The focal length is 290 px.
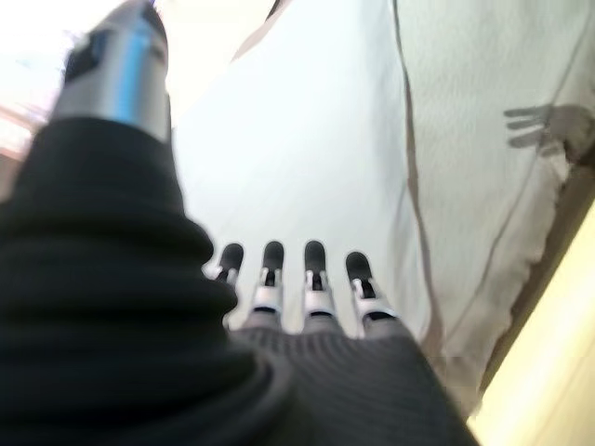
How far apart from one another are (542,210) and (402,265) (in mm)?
214

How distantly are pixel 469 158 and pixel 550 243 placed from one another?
190mm

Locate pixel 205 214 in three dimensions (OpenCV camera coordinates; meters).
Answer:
(-0.158, 0.021, 0.664)

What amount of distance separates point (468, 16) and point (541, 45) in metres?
0.118

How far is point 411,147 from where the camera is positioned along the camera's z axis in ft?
1.495

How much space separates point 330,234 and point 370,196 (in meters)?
0.084

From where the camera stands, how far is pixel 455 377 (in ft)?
1.408

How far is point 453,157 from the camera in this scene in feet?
1.426

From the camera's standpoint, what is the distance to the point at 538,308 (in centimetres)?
46.6

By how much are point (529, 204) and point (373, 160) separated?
0.220 metres

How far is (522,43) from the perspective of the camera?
1.415 feet

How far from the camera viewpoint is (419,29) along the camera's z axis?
51.5 cm

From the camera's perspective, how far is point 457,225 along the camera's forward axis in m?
0.416

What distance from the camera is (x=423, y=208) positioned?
43.1 centimetres

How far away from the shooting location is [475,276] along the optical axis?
408 millimetres

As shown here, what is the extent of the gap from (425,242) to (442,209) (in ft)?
0.182

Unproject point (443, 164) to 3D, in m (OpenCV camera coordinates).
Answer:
(0.255, -0.060, 0.437)

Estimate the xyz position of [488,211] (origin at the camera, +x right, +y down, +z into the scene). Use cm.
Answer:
(30.3, 0.9, 41.2)
